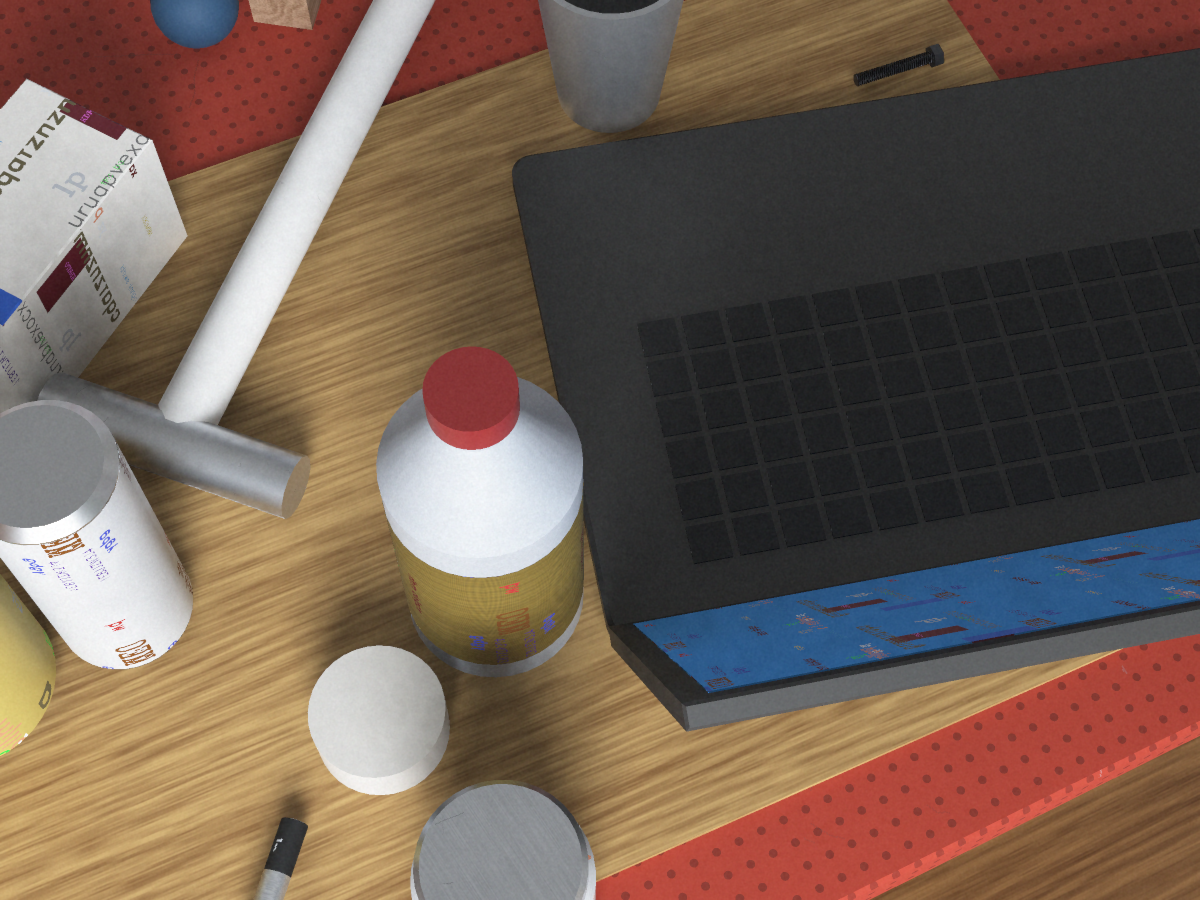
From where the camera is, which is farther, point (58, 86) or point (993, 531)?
point (58, 86)

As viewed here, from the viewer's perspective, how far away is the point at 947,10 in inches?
33.40

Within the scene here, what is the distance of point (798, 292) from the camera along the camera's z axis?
76.7 cm

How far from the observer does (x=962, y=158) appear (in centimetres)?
79.7

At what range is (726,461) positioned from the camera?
73.1 centimetres

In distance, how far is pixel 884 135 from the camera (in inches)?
31.59

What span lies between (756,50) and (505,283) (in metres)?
0.170

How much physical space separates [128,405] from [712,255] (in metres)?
0.252

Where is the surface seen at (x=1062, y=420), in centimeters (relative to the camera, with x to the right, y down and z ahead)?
(19.0, -1.2, 74.0)

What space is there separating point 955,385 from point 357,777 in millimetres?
291

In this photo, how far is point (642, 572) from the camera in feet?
2.331

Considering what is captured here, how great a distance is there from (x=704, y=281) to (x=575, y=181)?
0.247 feet

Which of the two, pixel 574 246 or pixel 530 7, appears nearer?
pixel 574 246

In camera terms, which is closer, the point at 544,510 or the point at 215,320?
the point at 544,510

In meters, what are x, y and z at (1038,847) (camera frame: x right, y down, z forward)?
(0.350, 0.318, 1.438)

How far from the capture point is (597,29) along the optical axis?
738 millimetres

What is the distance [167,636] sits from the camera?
2.277 feet
